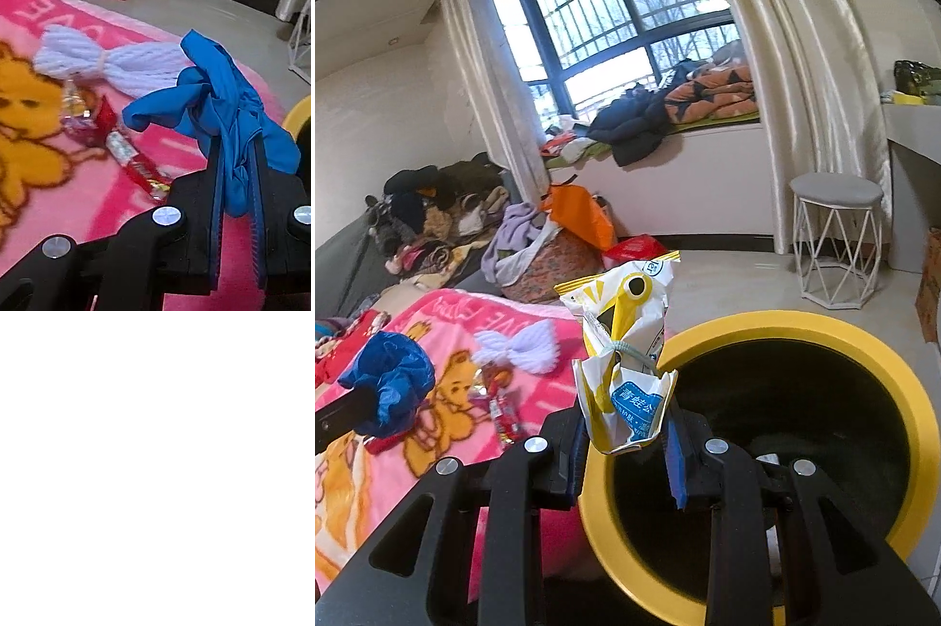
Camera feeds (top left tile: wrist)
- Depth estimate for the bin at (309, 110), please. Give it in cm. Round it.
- about 33 cm
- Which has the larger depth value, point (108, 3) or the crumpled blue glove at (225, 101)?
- point (108, 3)
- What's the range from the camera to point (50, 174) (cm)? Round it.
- about 27 cm
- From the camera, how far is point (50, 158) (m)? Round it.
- about 0.28 m
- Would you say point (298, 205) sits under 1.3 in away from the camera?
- no
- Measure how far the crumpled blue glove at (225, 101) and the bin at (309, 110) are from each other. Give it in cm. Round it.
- about 24 cm
